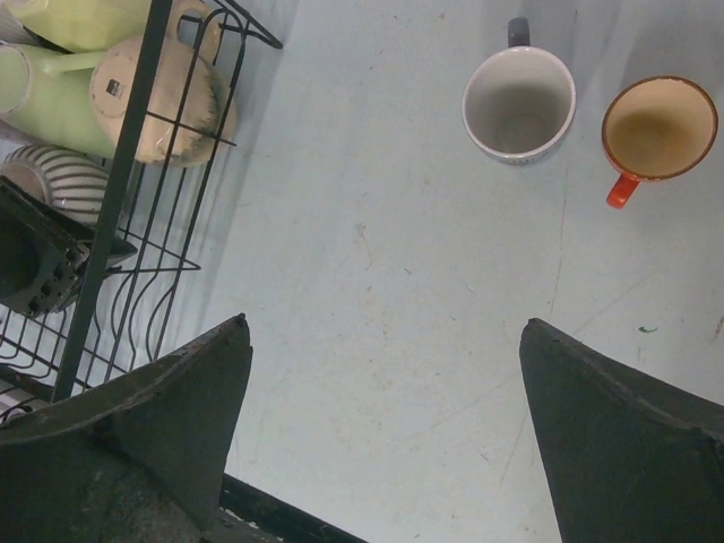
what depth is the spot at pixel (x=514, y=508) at Roughly 0.384 meters.
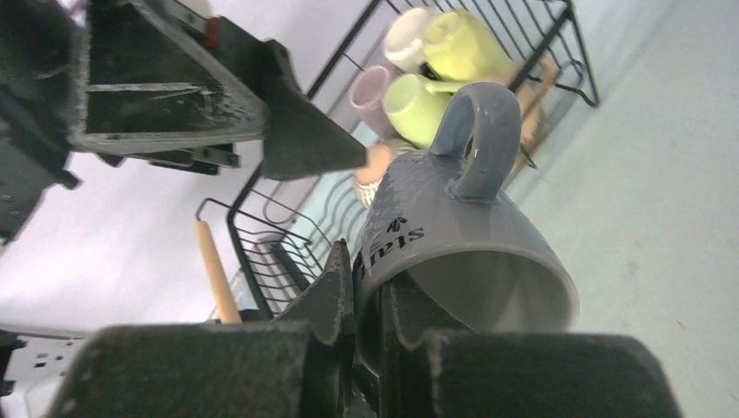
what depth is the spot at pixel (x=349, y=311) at Roughly 0.086 meters.
